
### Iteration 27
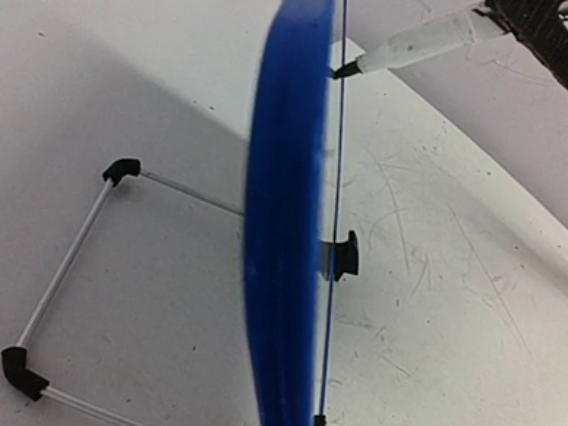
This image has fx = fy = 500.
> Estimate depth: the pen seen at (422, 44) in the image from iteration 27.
Estimated at 115 millimetres.

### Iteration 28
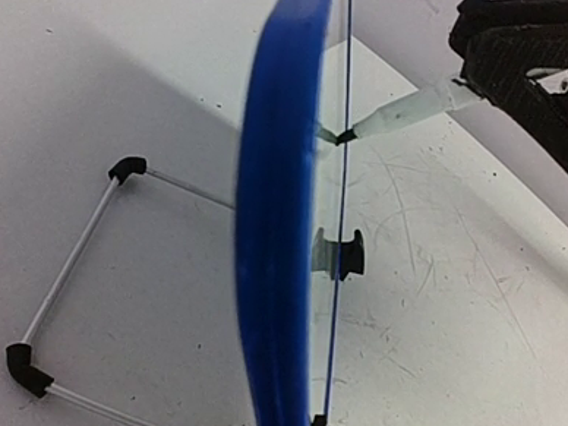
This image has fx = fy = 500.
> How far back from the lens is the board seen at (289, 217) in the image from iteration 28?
It's roughly 45 millimetres from the lens.

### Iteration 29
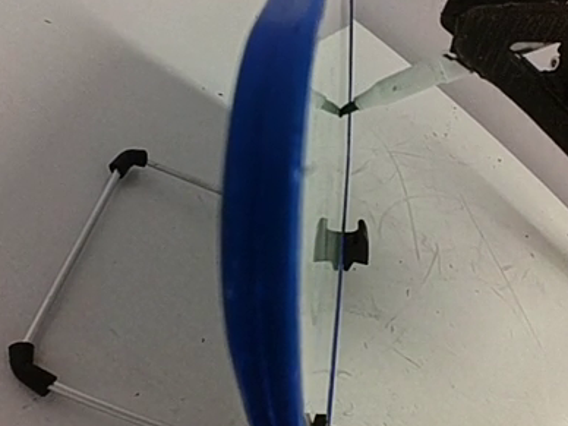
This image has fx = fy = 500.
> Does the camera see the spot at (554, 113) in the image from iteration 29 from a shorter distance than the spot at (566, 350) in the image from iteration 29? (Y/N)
Y.

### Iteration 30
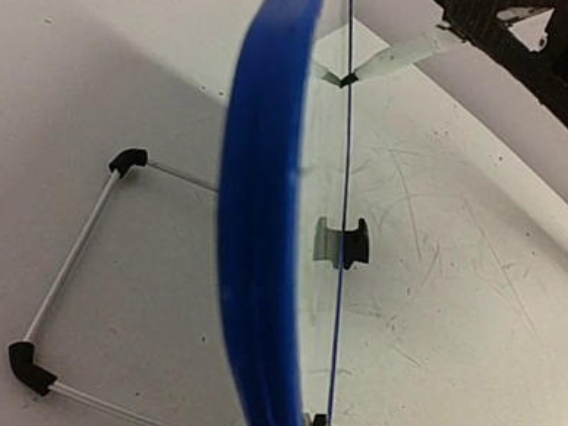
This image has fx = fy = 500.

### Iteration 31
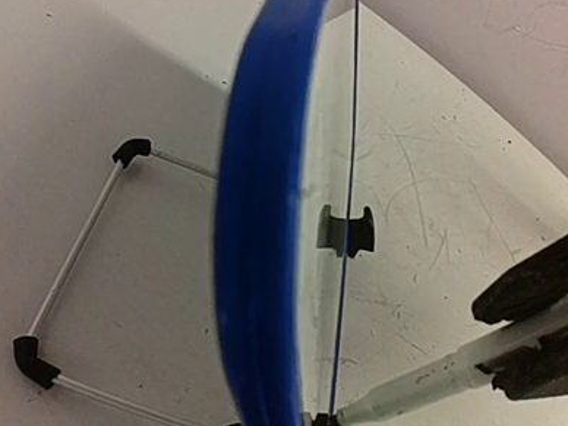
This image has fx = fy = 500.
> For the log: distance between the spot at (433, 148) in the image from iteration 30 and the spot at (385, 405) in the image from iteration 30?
~343 millimetres
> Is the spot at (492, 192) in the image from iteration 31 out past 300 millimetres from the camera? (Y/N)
Y.
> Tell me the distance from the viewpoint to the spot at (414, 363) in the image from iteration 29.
It's 315 millimetres away.
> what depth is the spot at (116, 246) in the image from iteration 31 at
It's 260 millimetres away.
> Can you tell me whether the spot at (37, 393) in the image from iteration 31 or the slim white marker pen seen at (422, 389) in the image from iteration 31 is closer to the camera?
Closer: the slim white marker pen seen at (422, 389) in the image from iteration 31
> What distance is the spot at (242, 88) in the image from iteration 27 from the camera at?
Looks like 463 millimetres.
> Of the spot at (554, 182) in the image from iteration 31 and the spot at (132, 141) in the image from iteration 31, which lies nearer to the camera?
That would be the spot at (132, 141) in the image from iteration 31.
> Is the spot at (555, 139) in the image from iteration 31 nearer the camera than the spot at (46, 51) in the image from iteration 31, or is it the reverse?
Pretty sure it's the spot at (46, 51) in the image from iteration 31.
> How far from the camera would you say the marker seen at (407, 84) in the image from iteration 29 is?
The depth is 152 millimetres.
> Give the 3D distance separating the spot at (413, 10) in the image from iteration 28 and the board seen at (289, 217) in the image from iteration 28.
Estimated: 736 millimetres.
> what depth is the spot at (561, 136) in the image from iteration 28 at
Roughly 126 millimetres from the viewpoint.
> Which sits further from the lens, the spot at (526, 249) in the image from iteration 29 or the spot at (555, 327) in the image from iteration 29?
I'd go with the spot at (526, 249) in the image from iteration 29.
